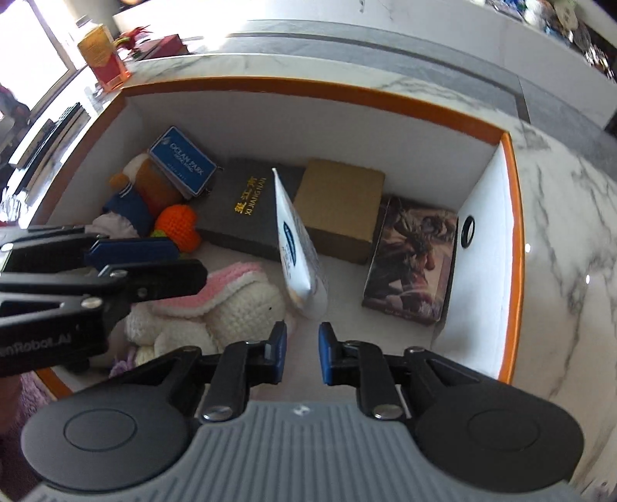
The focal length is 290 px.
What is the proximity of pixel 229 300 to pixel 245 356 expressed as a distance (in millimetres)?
89

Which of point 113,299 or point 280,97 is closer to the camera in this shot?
point 113,299

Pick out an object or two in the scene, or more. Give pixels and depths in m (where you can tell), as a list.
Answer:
- white Vaseline tube (297,251)
- dark gift box (247,209): 0.214 m
- orange-rimmed box (515,247): 0.103 m
- marble counter (571,201)
- picture book (413,263): 0.196 m
- brown box (339,209): 0.193 m

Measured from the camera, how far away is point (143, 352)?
0.146 metres

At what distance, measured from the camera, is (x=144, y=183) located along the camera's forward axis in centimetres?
20.2

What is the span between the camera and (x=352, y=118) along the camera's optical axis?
162 mm

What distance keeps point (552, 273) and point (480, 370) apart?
0.193 meters

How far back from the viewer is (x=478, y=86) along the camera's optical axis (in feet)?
2.923

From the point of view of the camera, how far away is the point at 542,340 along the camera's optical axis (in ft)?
0.601

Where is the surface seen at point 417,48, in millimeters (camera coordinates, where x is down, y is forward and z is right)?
(-989, 1013, 530)

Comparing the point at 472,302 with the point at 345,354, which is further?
the point at 472,302

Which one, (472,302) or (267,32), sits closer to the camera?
(472,302)

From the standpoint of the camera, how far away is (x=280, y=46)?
109.1 cm

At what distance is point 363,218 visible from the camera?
0.621 feet

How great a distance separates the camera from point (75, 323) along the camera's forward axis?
0.069 m

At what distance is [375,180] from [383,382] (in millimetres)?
159

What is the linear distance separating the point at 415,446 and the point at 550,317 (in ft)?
0.829

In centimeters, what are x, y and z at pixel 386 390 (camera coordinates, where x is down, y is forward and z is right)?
(3.3, 6.5, 2.0)
